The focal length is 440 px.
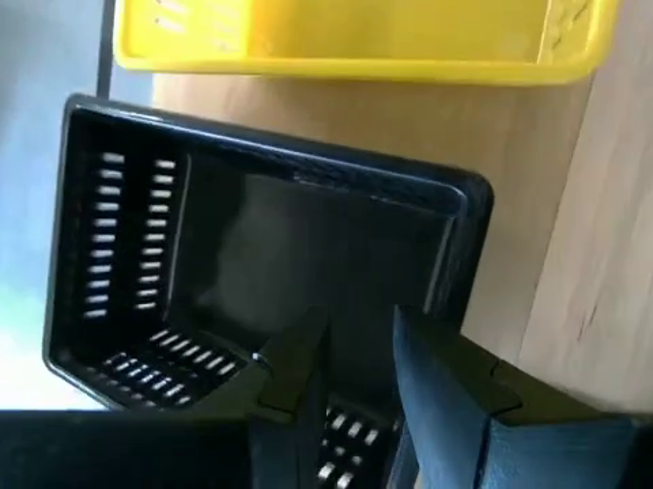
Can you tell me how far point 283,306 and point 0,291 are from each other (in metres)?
2.382

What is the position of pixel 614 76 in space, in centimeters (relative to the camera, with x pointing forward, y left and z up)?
(26.1, -17.2, 10.1)

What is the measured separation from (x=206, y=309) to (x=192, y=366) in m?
0.032

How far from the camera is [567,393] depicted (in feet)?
0.926

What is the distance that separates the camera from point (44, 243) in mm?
1885

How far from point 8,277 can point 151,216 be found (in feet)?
7.437

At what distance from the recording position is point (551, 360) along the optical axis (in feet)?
0.935

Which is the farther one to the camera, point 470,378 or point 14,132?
point 14,132

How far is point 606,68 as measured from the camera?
262mm

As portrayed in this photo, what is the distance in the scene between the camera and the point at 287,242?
211mm

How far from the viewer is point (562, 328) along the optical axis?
28.2cm

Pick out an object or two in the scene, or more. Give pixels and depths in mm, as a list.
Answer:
- black basket (259,258): 218 mm

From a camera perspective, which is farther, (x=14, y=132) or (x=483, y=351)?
(x=14, y=132)

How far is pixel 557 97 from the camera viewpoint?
0.155 m

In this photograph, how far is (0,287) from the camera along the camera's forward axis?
2.048 meters

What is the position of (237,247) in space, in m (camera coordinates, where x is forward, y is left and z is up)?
(0.223, 0.045, -0.002)

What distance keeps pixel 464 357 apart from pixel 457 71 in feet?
0.251

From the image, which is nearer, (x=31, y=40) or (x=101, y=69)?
(x=101, y=69)
